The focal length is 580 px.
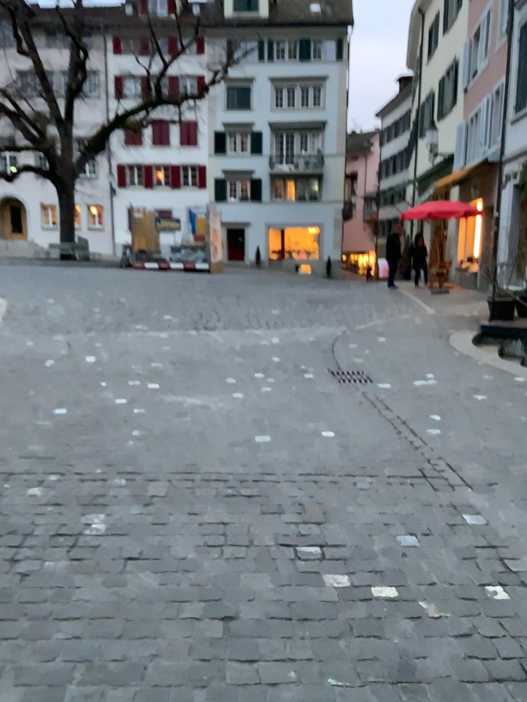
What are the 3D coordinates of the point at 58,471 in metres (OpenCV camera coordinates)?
(-1.17, 0.74, 3.33)

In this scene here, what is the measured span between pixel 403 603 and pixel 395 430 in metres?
2.16

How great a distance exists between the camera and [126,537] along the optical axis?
101 inches

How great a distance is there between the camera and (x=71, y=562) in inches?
92.6

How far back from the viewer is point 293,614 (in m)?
2.06

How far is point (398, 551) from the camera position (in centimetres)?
254

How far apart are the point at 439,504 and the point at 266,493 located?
90cm

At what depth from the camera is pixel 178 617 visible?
2008 millimetres

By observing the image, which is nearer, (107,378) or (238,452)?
(238,452)

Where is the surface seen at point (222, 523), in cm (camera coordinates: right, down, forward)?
(-19, 85, 274)

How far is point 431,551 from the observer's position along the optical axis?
8.35 feet

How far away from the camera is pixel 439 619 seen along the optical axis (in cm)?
206

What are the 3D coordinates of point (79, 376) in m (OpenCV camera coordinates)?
(-1.55, 0.27, 4.92)

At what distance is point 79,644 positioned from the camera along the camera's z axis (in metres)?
1.85

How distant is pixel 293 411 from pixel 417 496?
1561mm

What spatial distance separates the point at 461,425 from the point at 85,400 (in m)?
2.86

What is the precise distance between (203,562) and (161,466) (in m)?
1.16

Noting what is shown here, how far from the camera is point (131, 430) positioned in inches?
161

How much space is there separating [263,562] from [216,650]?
0.55 m
